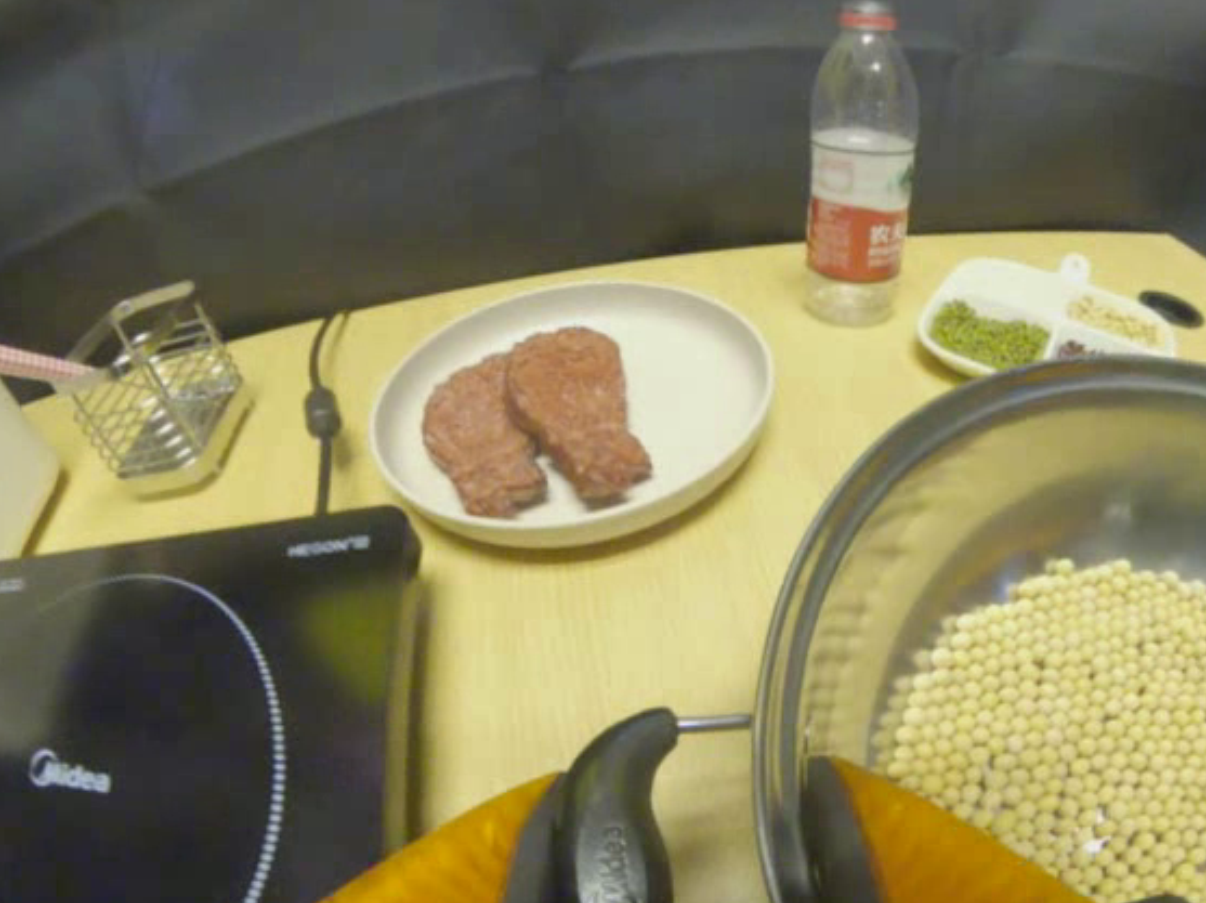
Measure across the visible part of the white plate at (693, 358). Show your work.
Physical size: about 21.1 cm
Edge pixels: (376, 451), (772, 379)
Size in the image = sqrt((772 - 376)^2 + (451 - 379)^2) = 402 px
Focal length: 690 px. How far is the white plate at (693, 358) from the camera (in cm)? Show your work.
Depth = focal length * physical size / size in the image = 690 * 21.1 / 402 = 36.2 cm
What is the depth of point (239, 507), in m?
0.341
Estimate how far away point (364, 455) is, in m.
0.362
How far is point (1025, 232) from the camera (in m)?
0.518
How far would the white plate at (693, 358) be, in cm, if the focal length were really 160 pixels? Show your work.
Depth = focal length * physical size / size in the image = 160 * 21.1 / 402 = 8.4 cm
